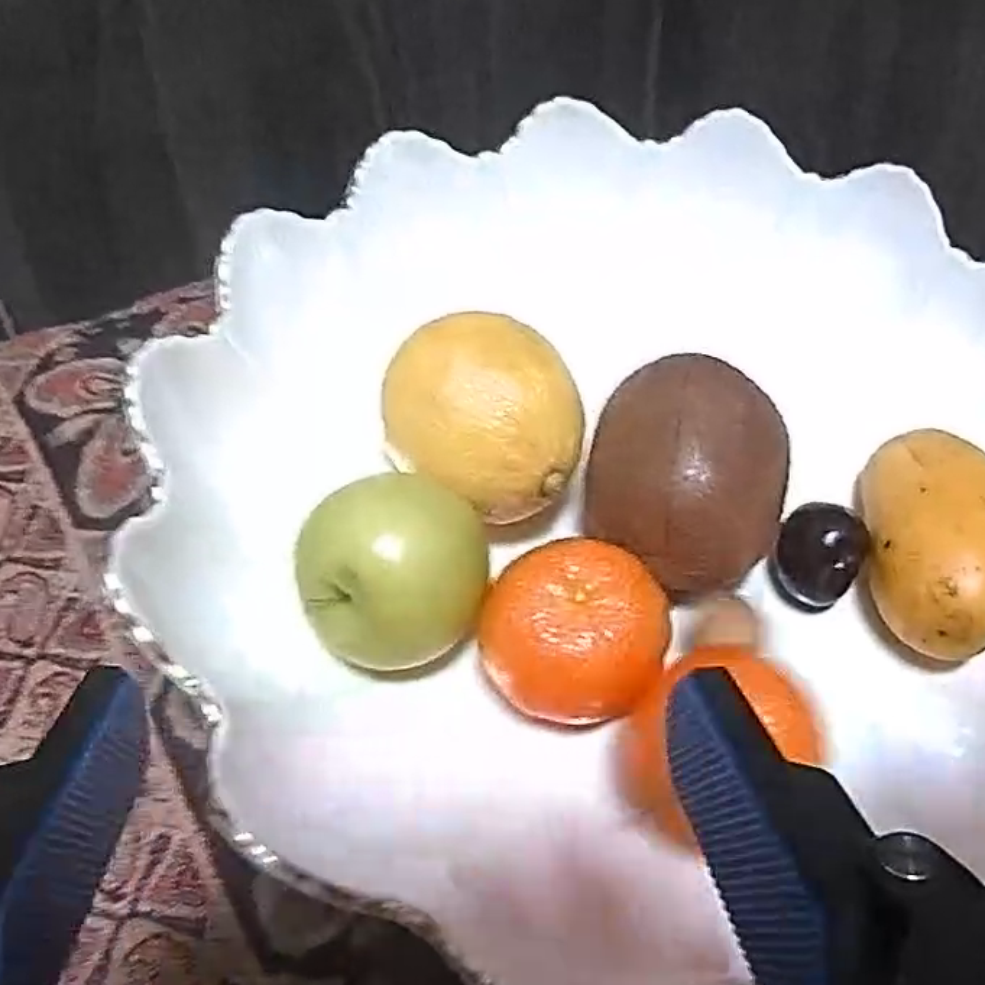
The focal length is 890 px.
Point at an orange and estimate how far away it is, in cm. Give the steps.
Pixel: (573, 618)
Edge pixels: (478, 631), (670, 631)
Span in the image = 670 − 478 = 192 px
Real span ≈ 4.6 cm
Distance = focal length × real span / span in the image = 890 × 4.6 / 192 = 21.3 cm
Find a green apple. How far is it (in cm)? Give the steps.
Pixel: (388, 553)
Edge pixels: (364, 479), (426, 663)
Span in the image = √((426 − 364)² + (663 − 479)²) = 194 px
Real span ≈ 4.6 cm
Distance = focal length × real span / span in the image = 890 × 4.6 / 194 = 21.1 cm
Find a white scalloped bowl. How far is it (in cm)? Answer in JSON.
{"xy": [412, 802], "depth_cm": 19.2}
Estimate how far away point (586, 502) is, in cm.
22.7
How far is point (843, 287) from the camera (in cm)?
27.6
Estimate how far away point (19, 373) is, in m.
0.321
